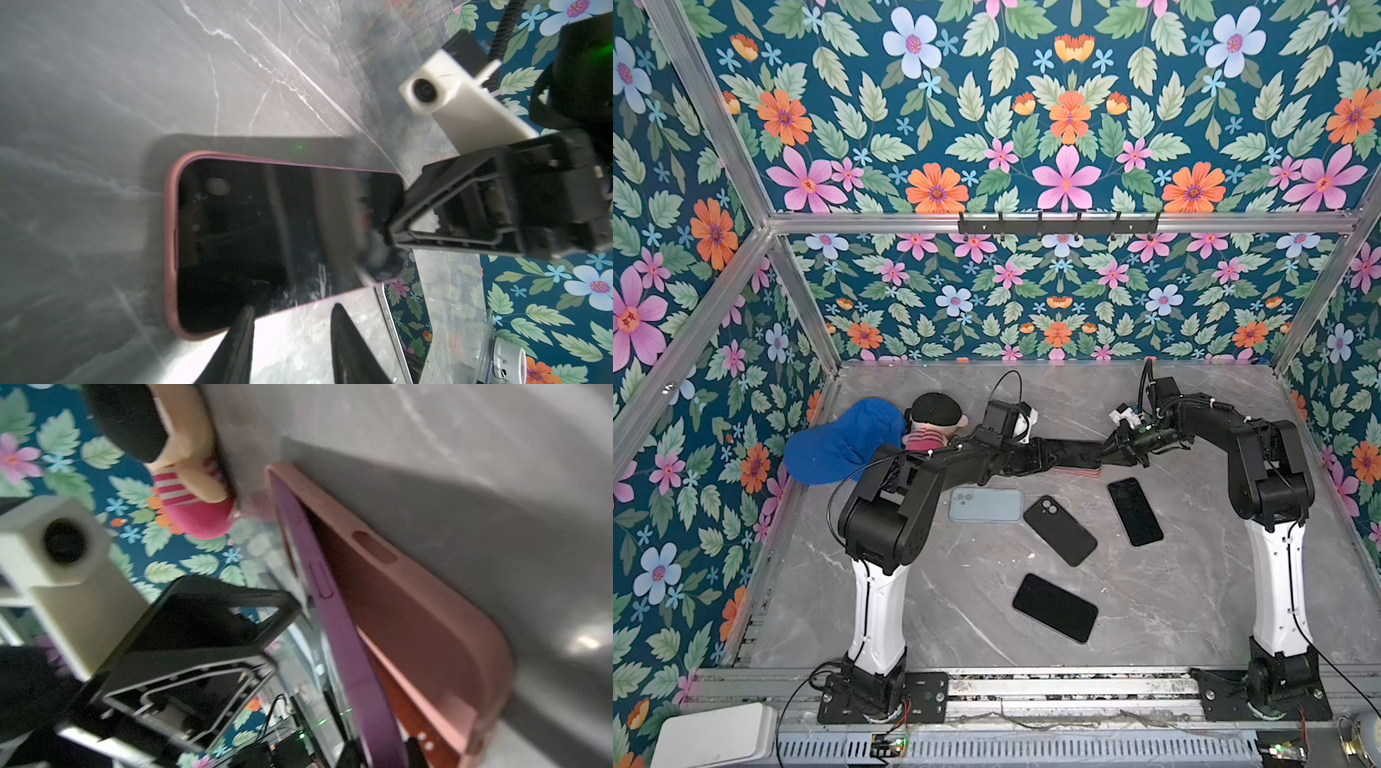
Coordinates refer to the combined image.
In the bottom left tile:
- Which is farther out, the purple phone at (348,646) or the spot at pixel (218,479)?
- The spot at pixel (218,479).
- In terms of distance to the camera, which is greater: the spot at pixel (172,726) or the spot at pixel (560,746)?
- The spot at pixel (172,726).
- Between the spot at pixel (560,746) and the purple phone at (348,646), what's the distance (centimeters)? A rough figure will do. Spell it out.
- Six centimetres.
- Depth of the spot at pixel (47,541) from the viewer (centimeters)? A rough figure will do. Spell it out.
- Seventeen centimetres.
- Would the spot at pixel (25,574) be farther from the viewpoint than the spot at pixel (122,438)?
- No.
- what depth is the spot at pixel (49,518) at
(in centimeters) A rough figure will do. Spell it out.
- Seventeen centimetres.
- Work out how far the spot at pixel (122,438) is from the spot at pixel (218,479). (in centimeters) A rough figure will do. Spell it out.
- Nine centimetres.
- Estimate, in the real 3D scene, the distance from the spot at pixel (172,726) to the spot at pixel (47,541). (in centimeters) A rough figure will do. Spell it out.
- Ten centimetres.
